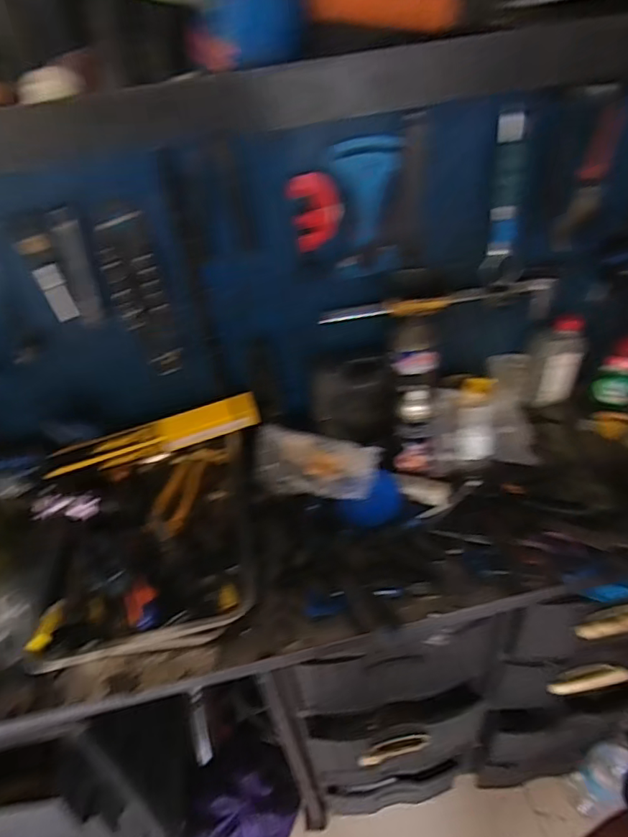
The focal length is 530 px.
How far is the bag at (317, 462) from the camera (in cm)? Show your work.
Opposite edges: (255, 454), (373, 481)
Actual size across the line of sight ≈ 20.1 cm
Size in the image = √((373 − 255)² + (481 − 454)²) = 121 px
Depth = focal length × actual size ÷ size in the image = 530 × 20.1 ÷ 121 = 88.0 cm
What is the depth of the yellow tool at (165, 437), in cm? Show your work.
Opposite edges: (44, 474), (258, 408)
Actual size across the line of sight ≈ 37.1 cm
Size in the image = √((258 − 44)² + (474 − 408)²) = 224 px
Depth = focal length × actual size ÷ size in the image = 530 × 37.1 ÷ 224 = 87.8 cm
